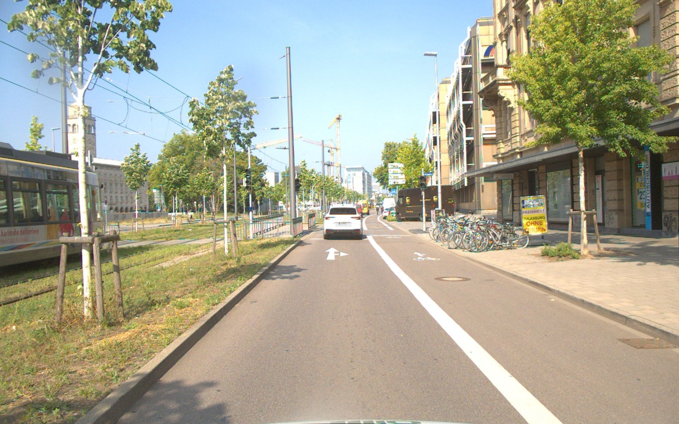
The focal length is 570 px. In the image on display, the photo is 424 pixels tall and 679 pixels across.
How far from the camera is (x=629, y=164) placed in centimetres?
2221

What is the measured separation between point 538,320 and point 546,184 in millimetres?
23167

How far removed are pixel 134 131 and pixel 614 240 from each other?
2405 centimetres

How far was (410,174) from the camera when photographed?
59.5 meters

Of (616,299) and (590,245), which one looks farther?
(590,245)

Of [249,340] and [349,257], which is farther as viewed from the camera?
[349,257]

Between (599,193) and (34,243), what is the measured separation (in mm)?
21838

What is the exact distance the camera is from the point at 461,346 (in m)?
6.38

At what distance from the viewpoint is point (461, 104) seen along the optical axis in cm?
6637

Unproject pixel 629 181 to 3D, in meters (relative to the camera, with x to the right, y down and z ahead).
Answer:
(11.08, -1.00, 22.23)

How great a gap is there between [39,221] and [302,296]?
420 inches

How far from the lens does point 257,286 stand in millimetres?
10872

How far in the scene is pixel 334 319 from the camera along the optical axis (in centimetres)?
783

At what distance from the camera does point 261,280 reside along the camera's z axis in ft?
38.6

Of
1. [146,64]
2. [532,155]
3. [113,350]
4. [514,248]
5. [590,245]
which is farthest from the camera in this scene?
[532,155]

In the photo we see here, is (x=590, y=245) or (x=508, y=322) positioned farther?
(x=590, y=245)

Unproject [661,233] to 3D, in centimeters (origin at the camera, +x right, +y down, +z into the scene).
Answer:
(1095, 82, 1979)

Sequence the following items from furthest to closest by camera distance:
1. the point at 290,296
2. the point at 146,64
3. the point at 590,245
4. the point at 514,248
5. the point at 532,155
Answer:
the point at 532,155, the point at 514,248, the point at 590,245, the point at 290,296, the point at 146,64

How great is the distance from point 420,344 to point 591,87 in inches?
455

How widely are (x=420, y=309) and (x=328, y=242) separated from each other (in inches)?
619

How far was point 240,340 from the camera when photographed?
657 centimetres

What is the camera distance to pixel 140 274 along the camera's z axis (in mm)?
14057

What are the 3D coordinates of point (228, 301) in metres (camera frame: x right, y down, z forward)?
(-1.74, 1.31, 8.50)
